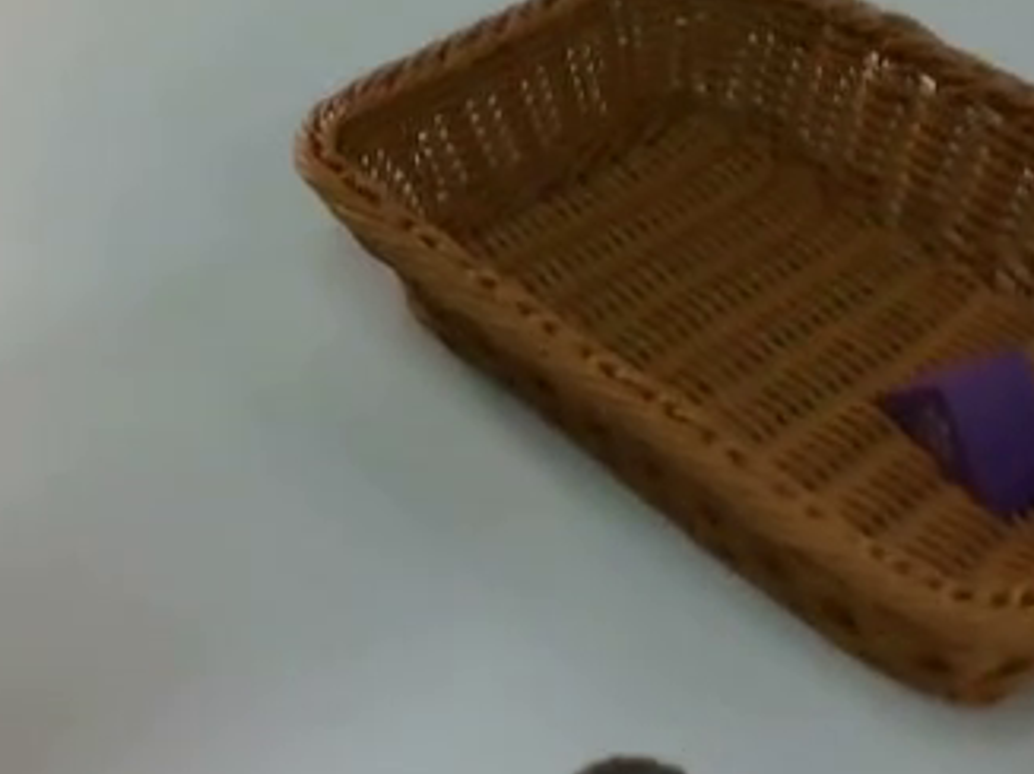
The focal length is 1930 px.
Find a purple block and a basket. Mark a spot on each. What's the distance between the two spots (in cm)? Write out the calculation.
Purple block: pixel (981, 413), depth: about 54.5 cm
Basket: pixel (699, 195), depth: about 67.0 cm
Gap in the image plane: about 9.9 cm
Depth gap = 67.0 - 54.5 = 12.5 cm
Total distance = sqrt(gap in the image plane^2 + depth gap^2) = sqrt(9.9^2 + 12.5^2) = 15.9 cm
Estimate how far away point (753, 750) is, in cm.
49.7
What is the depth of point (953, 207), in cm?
63.4
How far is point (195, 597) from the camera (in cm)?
54.4
